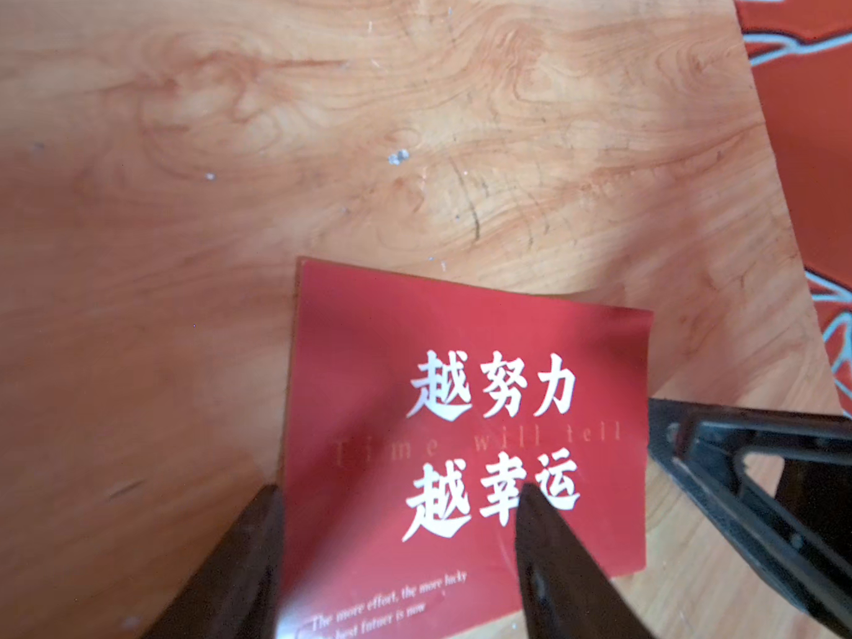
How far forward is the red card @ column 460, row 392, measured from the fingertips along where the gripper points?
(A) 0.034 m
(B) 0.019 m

A

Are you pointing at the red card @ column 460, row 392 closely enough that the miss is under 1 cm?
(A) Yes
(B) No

B

